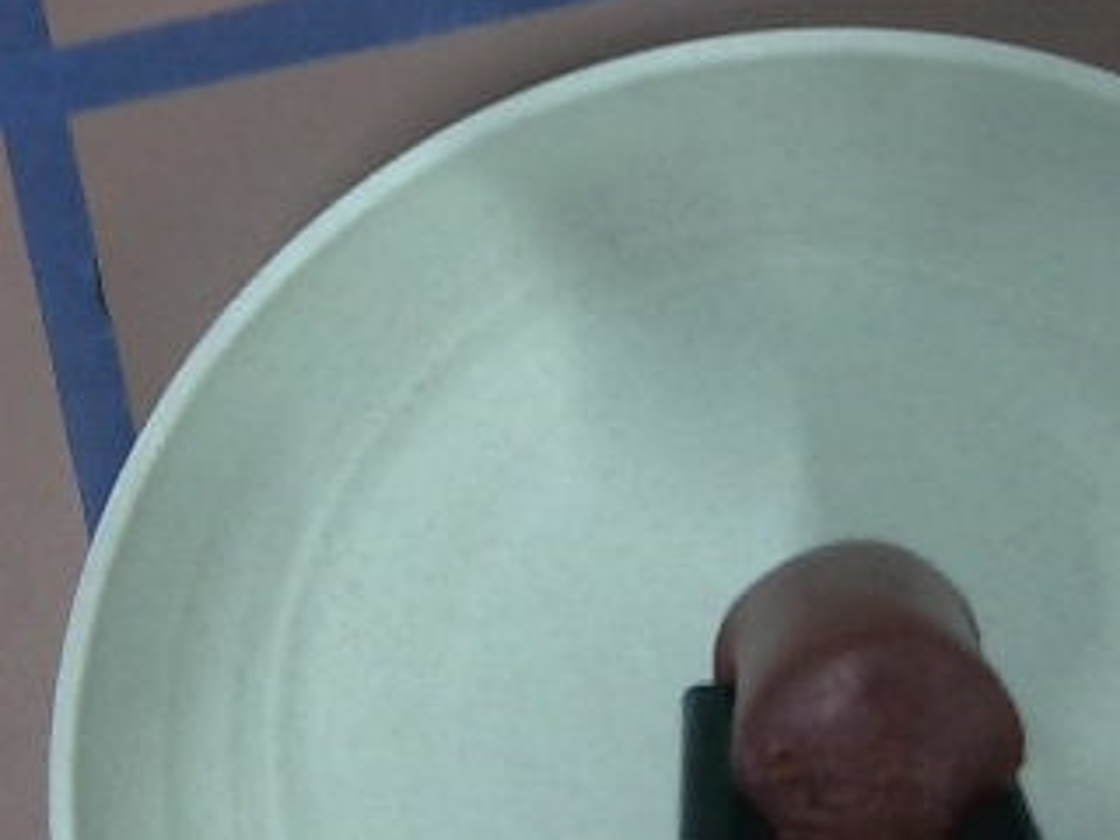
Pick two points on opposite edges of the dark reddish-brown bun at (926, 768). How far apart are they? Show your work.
Actual span ~ 2.1 cm
Edges: (775, 835), (1019, 728)
Span in pixels = sqrt((1019 - 775)**2 + (835 - 728)**2) = 266 px
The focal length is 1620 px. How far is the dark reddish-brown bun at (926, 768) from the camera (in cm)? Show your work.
Distance from the camera = focal length * actual span / span in pixels = 1620 * 2.1 / 266 = 12.8 cm
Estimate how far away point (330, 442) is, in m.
0.217
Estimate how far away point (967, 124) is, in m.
0.206
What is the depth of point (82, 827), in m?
0.210
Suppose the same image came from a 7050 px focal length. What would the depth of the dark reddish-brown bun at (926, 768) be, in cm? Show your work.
Distance from the camera = focal length * actual span / span in pixels = 7050 * 2.1 / 266 = 55.7 cm
